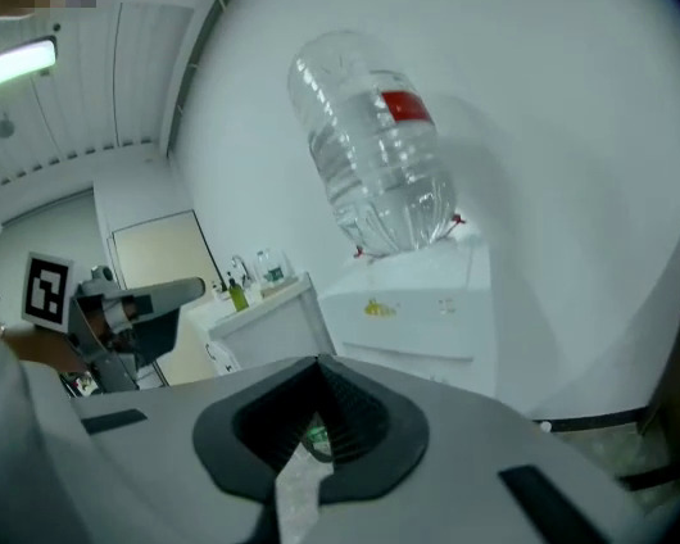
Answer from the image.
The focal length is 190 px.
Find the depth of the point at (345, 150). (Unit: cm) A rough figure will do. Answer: 27
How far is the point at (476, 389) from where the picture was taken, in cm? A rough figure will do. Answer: 24
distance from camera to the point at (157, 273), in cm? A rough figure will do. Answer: 136
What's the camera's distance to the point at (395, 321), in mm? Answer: 282
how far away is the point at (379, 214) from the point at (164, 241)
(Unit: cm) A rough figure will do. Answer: 215
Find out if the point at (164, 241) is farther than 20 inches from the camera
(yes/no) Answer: yes
